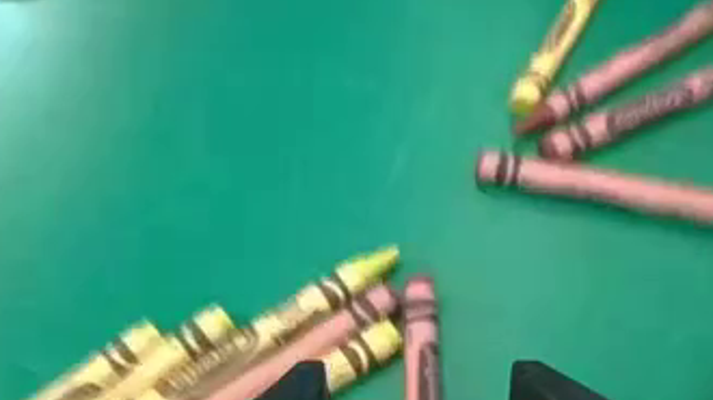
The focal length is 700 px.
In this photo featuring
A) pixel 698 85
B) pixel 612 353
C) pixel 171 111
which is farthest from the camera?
pixel 171 111

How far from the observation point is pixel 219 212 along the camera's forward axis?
0.231 meters

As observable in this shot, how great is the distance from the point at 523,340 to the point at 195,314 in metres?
0.095

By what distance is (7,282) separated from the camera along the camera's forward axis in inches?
9.11

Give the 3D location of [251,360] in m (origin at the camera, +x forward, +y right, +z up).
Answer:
(0.181, -0.028, -0.042)

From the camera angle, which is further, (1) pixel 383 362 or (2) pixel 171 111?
(2) pixel 171 111

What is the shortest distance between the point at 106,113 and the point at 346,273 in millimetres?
137

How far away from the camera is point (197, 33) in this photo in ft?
0.977

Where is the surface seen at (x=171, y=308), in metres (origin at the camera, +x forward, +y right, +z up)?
(0.208, -0.056, -0.033)

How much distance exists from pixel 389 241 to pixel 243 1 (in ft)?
0.480

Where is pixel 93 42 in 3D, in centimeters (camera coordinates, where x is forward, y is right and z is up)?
(30.8, -11.3, 6.7)

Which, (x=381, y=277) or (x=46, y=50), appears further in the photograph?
(x=46, y=50)

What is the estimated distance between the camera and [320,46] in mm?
278

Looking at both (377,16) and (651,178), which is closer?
(651,178)

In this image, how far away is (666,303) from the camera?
18.7 centimetres

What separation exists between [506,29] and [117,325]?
17.2 cm

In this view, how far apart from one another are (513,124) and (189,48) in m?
0.139

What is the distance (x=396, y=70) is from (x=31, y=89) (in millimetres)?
153

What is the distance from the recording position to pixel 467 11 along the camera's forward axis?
0.909 ft

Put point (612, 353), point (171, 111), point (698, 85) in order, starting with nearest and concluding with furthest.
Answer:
1. point (612, 353)
2. point (698, 85)
3. point (171, 111)

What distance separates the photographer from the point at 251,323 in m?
0.192

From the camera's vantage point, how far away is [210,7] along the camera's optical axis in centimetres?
30.8

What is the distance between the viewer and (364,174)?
0.233 m
